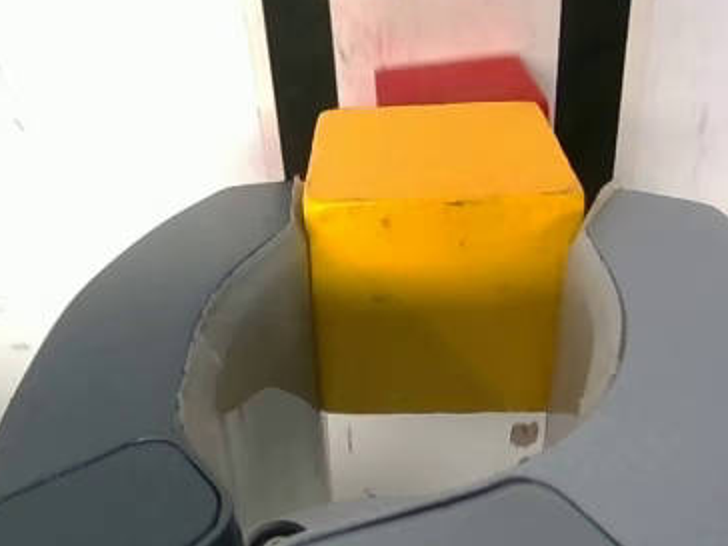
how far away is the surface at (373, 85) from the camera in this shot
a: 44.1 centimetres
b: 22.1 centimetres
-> b
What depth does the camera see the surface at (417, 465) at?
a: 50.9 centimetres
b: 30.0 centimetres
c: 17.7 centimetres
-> b
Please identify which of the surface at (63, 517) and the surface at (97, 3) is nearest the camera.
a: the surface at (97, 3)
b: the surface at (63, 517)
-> b
